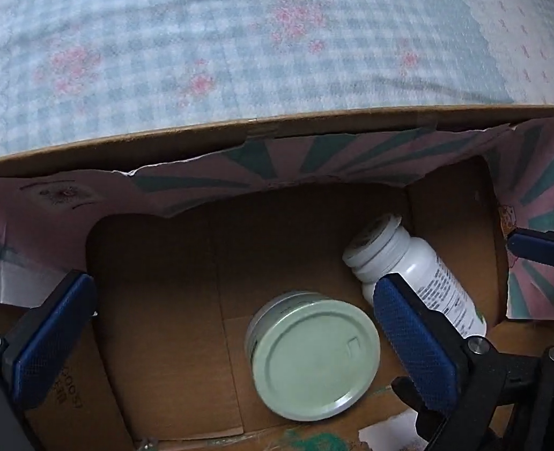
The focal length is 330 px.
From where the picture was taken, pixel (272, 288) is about 19.2 centimeters away.
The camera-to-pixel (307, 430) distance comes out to 17.9 centimeters.
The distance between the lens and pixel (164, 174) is 11.7 centimeters.
